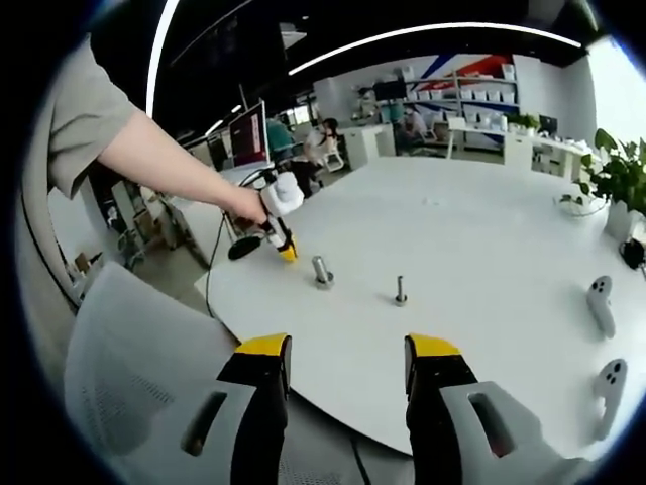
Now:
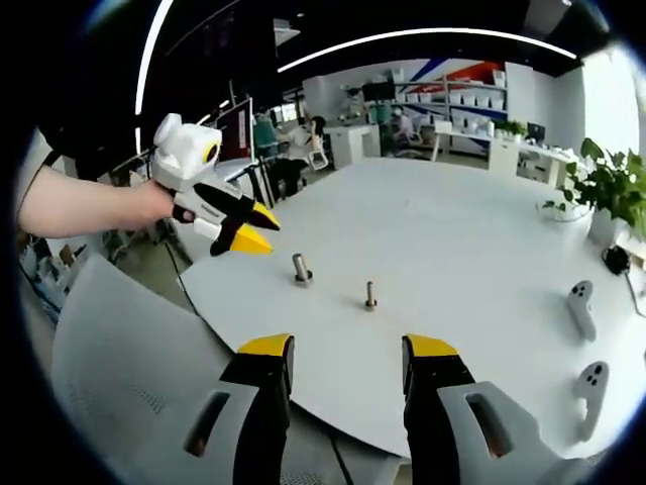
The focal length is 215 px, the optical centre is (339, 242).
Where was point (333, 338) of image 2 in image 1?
[354, 340]
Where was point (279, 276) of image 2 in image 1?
[298, 278]
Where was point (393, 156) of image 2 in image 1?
[408, 154]
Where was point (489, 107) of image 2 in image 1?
[500, 101]
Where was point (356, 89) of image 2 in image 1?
[367, 89]
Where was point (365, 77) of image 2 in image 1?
[376, 76]
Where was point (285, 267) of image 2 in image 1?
[304, 269]
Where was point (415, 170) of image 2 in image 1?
[431, 167]
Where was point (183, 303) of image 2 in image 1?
[201, 307]
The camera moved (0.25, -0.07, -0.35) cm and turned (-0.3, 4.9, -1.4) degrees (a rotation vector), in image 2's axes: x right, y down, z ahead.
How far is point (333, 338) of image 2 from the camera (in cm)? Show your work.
In image 1: (354, 340)
Lens distortion: too large to triangulate
Depth ≈ 29.8 cm
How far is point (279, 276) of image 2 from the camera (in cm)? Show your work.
In image 1: (298, 278)
Lens distortion: small
With the camera's turn undone = (298, 278) rotated by (0.3, -4.9, 1.4) degrees = (278, 276)
Disparity in x = 278 − 279 = -1 px, too small to triangulate
Depth ≈ 43.6 cm
